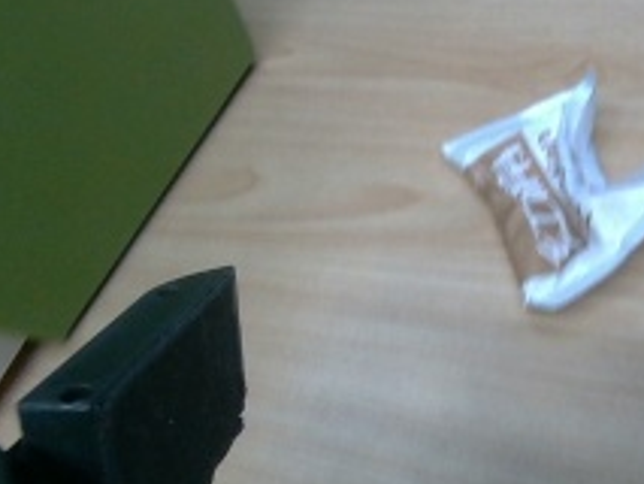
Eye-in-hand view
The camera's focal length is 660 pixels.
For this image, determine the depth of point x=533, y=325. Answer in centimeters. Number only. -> 14.6
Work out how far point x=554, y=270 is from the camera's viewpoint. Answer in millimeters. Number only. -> 149
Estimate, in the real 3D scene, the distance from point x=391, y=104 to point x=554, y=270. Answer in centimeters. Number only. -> 8.7
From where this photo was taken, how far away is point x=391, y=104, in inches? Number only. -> 8.3
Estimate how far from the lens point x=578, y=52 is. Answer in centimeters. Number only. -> 20.4
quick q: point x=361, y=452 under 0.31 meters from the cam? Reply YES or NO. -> YES.
